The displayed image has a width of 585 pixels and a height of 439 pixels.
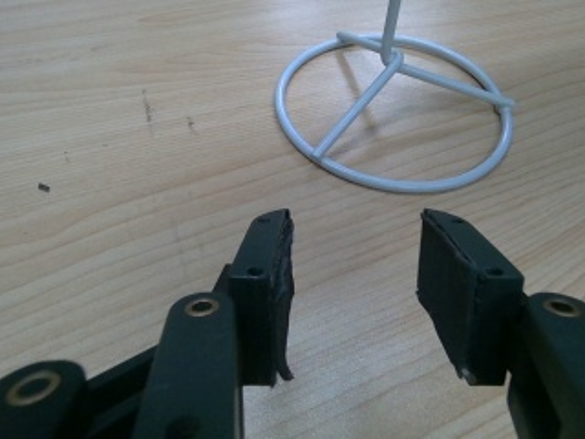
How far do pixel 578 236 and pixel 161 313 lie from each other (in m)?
0.189

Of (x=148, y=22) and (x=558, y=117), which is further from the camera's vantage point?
(x=148, y=22)

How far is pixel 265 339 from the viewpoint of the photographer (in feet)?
0.251

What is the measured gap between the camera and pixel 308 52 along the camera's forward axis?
10.02 inches

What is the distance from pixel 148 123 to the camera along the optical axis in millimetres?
221

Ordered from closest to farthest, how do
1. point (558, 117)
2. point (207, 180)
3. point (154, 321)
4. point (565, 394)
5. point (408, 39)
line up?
point (565, 394) → point (154, 321) → point (207, 180) → point (558, 117) → point (408, 39)

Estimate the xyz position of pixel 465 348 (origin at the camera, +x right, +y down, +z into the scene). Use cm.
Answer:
(3.4, 2.5, 7.5)

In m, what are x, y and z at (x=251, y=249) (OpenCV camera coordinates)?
(-0.008, 0.006, 0.084)

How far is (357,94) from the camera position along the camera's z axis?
23.7 cm

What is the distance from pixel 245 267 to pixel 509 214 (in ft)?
0.517

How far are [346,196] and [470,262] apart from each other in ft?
0.390

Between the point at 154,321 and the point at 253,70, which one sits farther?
the point at 253,70

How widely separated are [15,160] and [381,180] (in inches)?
7.17

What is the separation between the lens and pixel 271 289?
7.4cm

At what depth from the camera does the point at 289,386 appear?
0.466ft

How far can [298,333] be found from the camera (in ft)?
0.503

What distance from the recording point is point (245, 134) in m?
0.216

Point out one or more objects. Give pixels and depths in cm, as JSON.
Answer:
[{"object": "table", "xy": [64, 138], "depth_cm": 21.4}]
